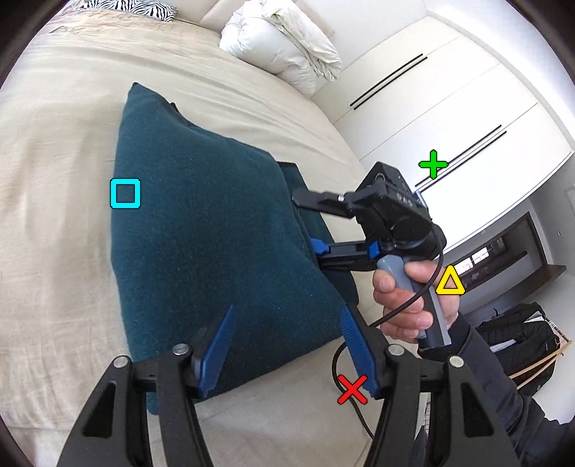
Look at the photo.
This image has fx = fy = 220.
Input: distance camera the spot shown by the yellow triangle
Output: 19.5cm
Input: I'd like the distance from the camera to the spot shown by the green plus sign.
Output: 134.3cm
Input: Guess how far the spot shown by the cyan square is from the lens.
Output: 13.0cm
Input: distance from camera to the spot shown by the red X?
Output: 24.0cm
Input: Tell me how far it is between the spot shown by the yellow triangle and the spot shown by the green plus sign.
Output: 164.2cm
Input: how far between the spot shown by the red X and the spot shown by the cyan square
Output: 32.8cm
